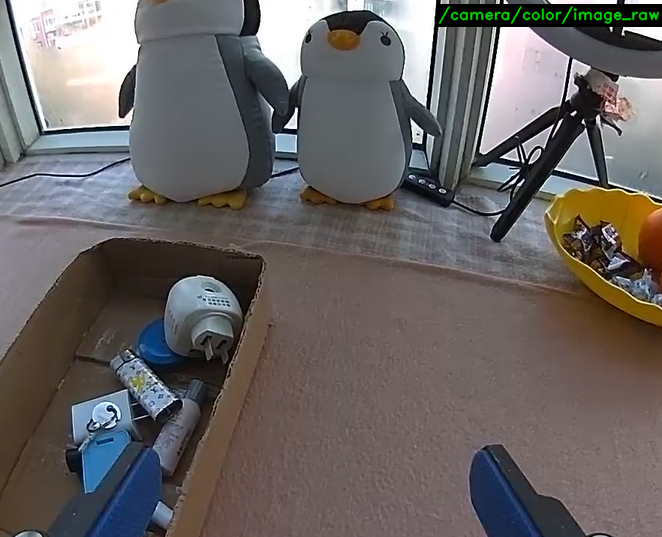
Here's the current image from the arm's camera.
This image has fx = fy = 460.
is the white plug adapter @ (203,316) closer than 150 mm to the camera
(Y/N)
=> N
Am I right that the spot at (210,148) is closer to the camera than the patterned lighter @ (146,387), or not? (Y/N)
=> N
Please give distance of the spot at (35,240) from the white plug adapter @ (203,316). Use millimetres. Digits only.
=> 326
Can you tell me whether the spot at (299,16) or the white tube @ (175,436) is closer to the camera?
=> white tube @ (175,436)
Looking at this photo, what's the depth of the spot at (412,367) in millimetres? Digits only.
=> 347
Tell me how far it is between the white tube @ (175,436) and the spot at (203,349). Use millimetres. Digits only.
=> 63
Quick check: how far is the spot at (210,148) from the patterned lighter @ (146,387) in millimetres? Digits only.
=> 280
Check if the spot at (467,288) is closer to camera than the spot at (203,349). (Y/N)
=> N
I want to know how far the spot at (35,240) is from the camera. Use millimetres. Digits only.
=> 474
